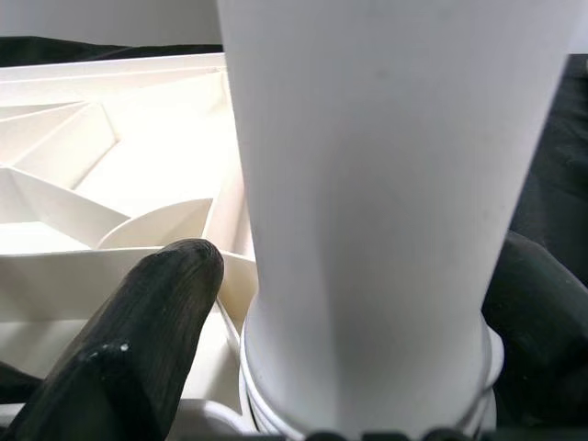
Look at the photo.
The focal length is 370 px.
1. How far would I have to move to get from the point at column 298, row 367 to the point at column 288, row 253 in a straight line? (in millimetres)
22
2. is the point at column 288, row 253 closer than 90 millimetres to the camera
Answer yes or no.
Yes.
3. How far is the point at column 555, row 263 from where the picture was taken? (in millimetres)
68
